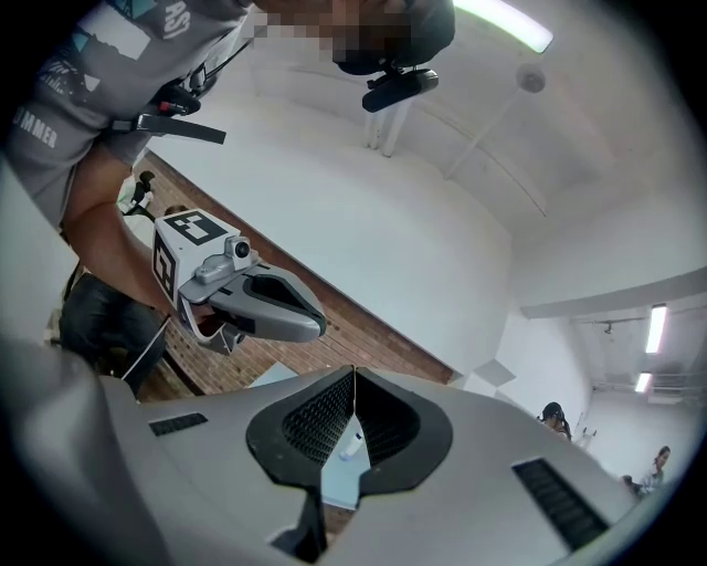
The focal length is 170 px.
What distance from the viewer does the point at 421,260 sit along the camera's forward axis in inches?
48.85

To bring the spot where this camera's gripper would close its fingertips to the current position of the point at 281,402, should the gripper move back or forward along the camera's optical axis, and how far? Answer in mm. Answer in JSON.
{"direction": "back", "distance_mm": 39}

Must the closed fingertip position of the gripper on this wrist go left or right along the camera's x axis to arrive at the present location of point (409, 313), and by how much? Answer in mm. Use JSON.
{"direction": "right", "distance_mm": 404}

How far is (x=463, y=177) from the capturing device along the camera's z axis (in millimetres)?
1393

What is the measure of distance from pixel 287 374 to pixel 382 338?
728 mm

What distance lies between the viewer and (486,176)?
1.233 metres

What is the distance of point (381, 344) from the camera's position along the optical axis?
1.219 meters

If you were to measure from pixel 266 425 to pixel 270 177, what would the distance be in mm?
1645

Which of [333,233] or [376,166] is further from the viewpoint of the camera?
[376,166]

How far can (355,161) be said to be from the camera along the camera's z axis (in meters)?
1.347

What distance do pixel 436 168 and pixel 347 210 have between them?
120.2cm

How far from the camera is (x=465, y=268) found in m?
1.307

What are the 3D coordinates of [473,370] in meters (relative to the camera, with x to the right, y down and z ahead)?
(0.961, 0.688, 1.082)

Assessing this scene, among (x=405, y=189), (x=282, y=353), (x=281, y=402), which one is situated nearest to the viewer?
(x=281, y=402)

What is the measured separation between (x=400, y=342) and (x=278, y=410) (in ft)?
4.282

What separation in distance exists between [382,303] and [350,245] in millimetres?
463

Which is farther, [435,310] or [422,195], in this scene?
[422,195]

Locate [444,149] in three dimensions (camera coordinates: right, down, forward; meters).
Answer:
(0.909, -1.348, 1.270)

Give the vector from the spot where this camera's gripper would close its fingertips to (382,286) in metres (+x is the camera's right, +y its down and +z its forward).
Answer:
(0.212, -0.040, 1.041)

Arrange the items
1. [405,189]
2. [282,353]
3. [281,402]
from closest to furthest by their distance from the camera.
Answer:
1. [281,402]
2. [282,353]
3. [405,189]

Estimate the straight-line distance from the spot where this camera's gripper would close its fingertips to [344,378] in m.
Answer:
0.011

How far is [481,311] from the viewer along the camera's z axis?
49.39 inches

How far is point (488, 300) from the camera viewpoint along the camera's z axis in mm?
1289

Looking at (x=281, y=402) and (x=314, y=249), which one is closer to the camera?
(x=281, y=402)

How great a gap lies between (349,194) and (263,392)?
1.433m

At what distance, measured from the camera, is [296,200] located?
3.874 feet

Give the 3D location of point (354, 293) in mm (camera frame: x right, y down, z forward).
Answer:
(5, 57, 1108)
